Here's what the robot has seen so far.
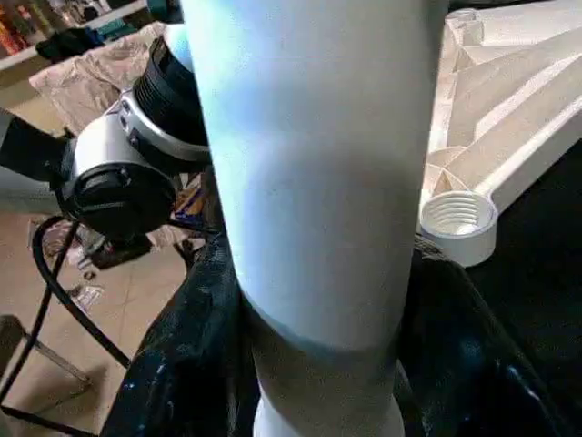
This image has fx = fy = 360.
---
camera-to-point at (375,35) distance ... 4.3 centimetres.
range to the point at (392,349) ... 7.7 centimetres.
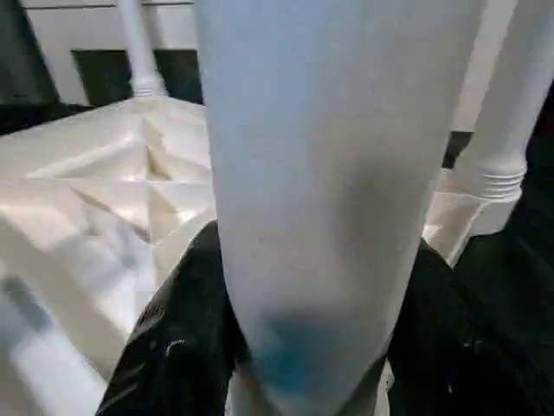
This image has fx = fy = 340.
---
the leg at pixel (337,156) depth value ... 4.7 centimetres.
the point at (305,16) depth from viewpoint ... 4.0 centimetres.
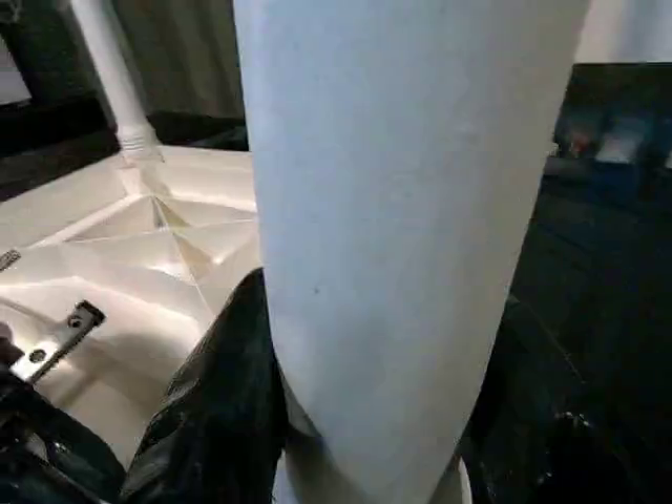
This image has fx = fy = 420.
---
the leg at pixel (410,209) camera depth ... 4.9 centimetres.
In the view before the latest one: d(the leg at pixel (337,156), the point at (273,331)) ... 3.7 centimetres.
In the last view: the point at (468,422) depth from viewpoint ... 7.7 centimetres.
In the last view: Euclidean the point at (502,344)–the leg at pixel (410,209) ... 3.7 centimetres.
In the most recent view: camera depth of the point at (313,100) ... 4.5 centimetres.
